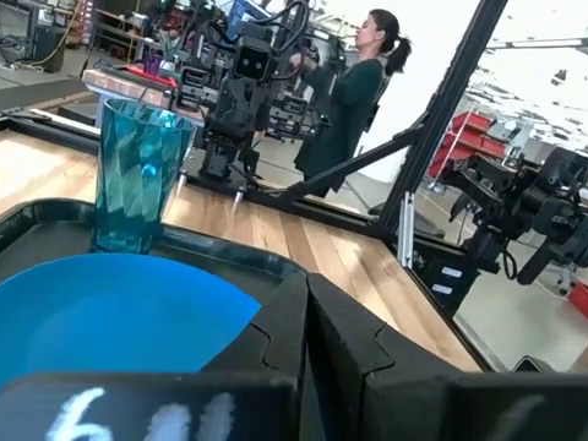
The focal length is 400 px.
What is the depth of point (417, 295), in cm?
62.1
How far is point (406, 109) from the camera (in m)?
4.344
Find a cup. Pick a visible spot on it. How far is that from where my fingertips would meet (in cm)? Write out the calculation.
Where the fingertips would meet: at (308, 293), depth ≈ 11.0 cm
Cup: at (145, 134), depth ≈ 38.8 cm
Forward = object depth - fingertip depth = 38.8 - 11.0 = 27.8 cm
Right of the fingertips ≈ -13.4 cm
Down from the fingertips ≈ -10.7 cm
Straight-line distance = √(forward² + right² + down²) = √(27.8² + (-13.4)² + (-10.7)²) = 32.7 cm
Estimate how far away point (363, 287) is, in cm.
58.2
